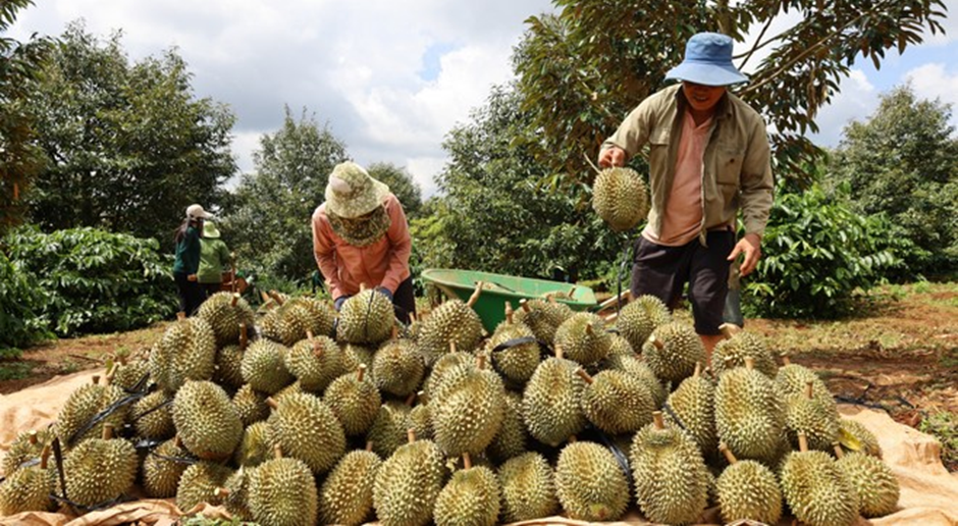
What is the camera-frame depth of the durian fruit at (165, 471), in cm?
237.7
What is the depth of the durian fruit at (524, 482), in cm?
208.8
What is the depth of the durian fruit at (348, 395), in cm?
236.1
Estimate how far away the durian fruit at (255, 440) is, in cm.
230.7
